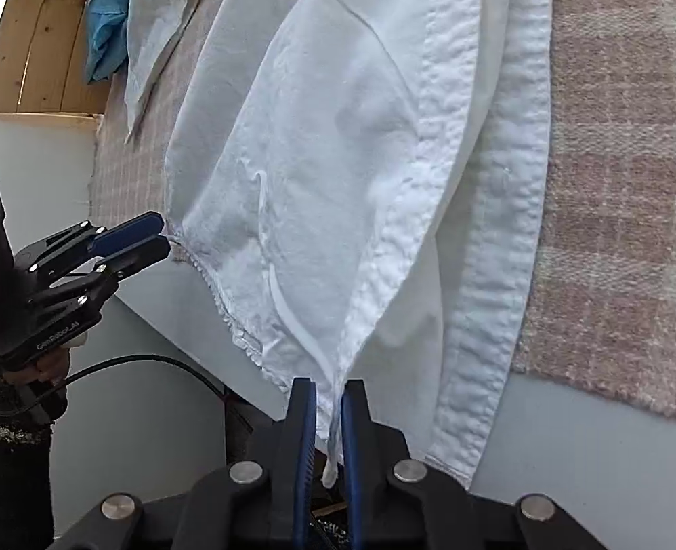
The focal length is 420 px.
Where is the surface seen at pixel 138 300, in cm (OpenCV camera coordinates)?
(-21.9, 2.8, 42.1)

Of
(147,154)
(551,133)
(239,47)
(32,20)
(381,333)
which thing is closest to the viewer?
(551,133)

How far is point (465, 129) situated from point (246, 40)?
15.5 cm

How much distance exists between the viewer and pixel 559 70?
10.1 centimetres

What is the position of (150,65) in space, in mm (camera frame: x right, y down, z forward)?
(-198, -224, 369)

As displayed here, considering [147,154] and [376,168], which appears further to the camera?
[147,154]

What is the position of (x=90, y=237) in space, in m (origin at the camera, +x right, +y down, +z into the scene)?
(-0.189, -0.030, 0.277)

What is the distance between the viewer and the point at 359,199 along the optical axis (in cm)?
14.8

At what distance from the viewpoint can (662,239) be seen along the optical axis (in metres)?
0.083

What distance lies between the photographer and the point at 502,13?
0.106 meters

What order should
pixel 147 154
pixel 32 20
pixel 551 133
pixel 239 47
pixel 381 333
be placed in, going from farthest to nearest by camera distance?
pixel 32 20, pixel 147 154, pixel 239 47, pixel 381 333, pixel 551 133

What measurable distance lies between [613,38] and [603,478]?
127 mm

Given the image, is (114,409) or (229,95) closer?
(229,95)

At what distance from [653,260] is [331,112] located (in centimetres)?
12.3

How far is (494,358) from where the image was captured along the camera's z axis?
0.121 m

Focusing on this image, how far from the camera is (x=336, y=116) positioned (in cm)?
15.2

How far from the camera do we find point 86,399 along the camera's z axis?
2.422ft

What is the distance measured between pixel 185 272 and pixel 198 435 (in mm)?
766

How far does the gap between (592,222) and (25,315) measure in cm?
29.1

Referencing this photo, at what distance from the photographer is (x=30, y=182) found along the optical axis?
1.985 feet

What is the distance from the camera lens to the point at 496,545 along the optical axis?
0.060 meters

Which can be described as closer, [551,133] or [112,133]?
[551,133]
